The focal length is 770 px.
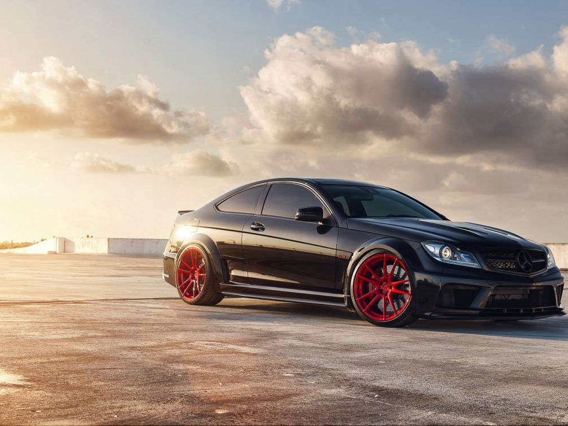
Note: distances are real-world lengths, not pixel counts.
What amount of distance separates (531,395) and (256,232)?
4612mm

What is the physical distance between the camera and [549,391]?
4780 mm

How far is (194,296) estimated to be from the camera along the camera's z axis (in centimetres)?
941

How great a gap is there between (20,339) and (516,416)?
3.78 meters

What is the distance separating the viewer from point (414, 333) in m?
7.21

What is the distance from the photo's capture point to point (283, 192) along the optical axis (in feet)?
29.4

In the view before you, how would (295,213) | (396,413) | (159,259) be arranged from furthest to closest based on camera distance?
(159,259) > (295,213) > (396,413)

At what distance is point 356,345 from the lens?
20.5ft

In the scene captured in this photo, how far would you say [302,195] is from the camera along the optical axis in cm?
877

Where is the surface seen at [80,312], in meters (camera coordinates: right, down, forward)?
(-2.11, 1.03, 8.01)

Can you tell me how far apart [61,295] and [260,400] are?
669 centimetres

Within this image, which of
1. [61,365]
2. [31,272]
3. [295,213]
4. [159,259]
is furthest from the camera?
[159,259]

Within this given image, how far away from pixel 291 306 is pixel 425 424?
588cm

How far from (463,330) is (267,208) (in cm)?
263

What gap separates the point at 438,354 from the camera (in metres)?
5.92

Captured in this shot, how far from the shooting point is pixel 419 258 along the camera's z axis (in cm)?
739

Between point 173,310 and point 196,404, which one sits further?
point 173,310

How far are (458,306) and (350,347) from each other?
5.49 ft

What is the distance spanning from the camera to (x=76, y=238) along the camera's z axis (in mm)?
47603

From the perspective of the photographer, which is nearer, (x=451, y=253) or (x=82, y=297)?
(x=451, y=253)

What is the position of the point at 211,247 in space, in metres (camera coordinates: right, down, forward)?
(-0.87, 0.41, 9.26)

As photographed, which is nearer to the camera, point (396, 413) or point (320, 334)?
point (396, 413)

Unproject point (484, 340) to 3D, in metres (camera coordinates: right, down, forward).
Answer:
(1.79, 1.14, 6.90)
